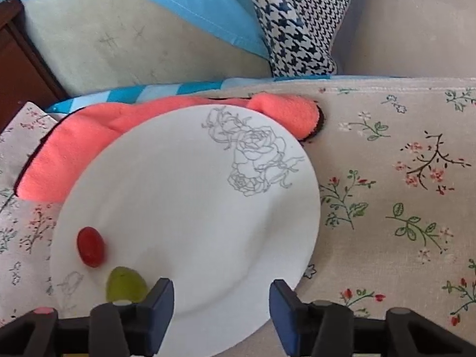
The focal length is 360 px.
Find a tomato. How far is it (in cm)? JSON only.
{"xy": [90, 246], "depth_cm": 24.4}
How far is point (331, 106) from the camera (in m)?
0.284
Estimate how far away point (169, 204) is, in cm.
26.1
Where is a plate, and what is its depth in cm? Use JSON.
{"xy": [196, 192], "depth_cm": 25.9}
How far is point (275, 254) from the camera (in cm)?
21.0
